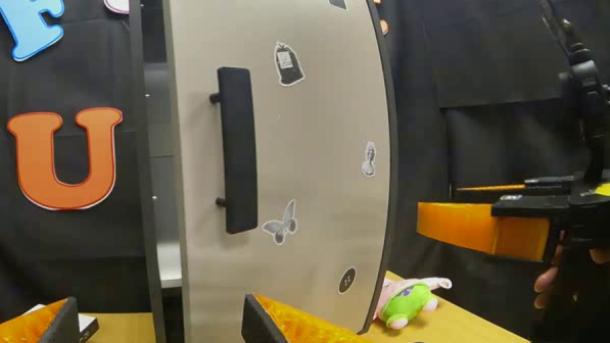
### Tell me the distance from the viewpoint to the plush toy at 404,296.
76 cm.

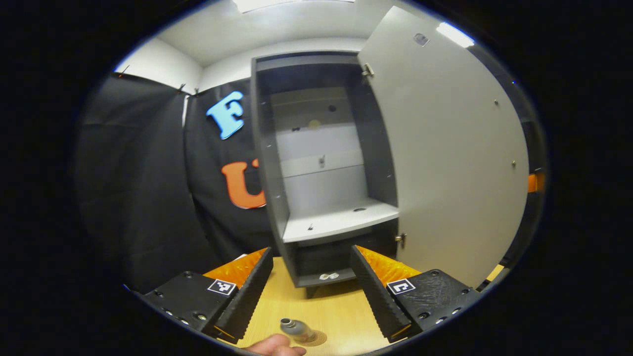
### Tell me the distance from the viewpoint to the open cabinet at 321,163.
64 cm.

